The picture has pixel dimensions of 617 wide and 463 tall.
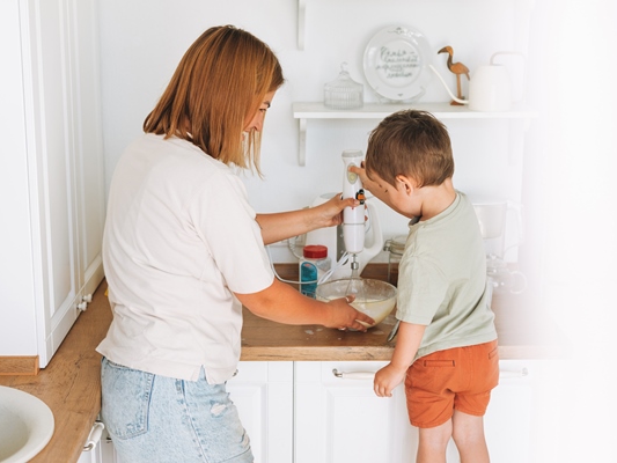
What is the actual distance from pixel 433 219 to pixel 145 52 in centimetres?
102

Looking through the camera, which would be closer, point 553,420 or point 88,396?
point 88,396

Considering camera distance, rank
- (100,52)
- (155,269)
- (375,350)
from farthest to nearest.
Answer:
(100,52) → (375,350) → (155,269)

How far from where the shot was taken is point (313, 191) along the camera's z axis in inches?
102

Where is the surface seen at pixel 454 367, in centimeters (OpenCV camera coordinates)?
(32, 30, 196)

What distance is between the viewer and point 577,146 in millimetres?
2504

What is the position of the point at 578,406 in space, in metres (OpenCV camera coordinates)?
(0.75, 0.49, 2.50)

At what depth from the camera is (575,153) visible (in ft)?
8.20

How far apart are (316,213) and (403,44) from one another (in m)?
0.59

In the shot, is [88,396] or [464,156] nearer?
[88,396]

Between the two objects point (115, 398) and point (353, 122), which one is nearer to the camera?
point (115, 398)

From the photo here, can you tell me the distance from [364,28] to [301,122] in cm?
31

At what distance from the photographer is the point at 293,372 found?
211 cm

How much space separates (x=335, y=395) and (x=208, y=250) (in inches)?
24.5

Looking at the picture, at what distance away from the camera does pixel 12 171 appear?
5.84 feet

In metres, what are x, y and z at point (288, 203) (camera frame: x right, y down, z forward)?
(-0.06, -0.08, 2.59)

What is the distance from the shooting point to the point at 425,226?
1.91 metres

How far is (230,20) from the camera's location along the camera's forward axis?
2.47m

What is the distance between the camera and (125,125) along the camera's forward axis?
252cm

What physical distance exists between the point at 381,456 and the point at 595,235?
913 millimetres

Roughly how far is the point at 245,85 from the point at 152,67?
2.88 feet

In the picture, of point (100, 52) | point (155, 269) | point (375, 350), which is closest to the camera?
point (155, 269)

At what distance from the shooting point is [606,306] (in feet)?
8.54
